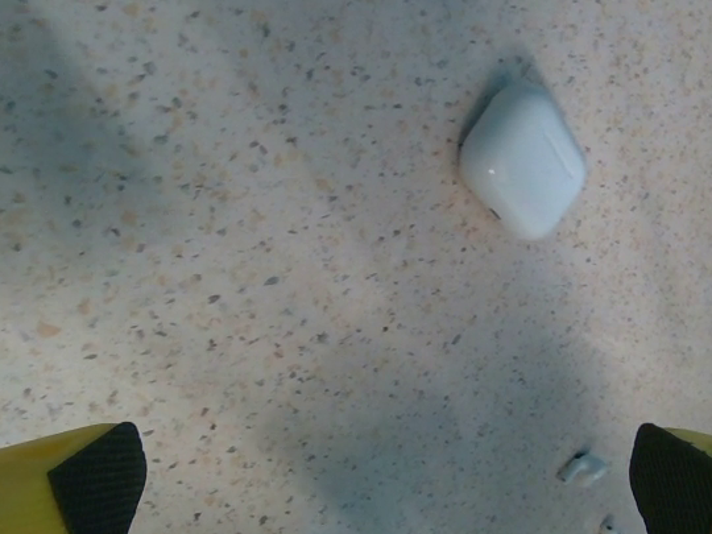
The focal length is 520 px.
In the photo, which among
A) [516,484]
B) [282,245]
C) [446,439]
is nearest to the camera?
[282,245]

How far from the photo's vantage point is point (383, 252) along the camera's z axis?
0.186m

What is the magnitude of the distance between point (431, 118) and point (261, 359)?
10.1 centimetres

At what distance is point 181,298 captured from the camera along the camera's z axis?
0.151 meters

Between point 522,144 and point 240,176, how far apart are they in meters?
0.097

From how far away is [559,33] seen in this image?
19.8 cm

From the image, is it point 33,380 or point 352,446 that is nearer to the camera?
point 33,380

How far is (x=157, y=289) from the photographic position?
0.147 meters

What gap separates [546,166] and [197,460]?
0.160 metres

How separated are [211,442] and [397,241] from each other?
0.307ft

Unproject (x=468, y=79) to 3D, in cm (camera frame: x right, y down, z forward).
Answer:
(4.0, -6.7, 18.1)

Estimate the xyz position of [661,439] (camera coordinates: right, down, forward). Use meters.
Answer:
(0.051, 0.029, 0.082)

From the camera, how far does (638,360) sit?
331 millimetres

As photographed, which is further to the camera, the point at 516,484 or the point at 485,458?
the point at 516,484

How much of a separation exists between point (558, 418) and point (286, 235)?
21.7cm

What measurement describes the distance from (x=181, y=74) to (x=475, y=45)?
0.336ft

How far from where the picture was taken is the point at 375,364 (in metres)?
0.202

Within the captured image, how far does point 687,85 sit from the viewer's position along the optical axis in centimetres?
25.9

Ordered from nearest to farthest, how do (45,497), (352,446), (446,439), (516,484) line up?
(45,497), (352,446), (446,439), (516,484)

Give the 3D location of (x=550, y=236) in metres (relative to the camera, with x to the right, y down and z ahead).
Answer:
(0.091, -0.014, 0.236)

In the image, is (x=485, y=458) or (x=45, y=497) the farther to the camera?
(x=485, y=458)

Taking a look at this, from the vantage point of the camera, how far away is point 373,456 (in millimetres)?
219

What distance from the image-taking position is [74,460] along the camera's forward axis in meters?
0.077
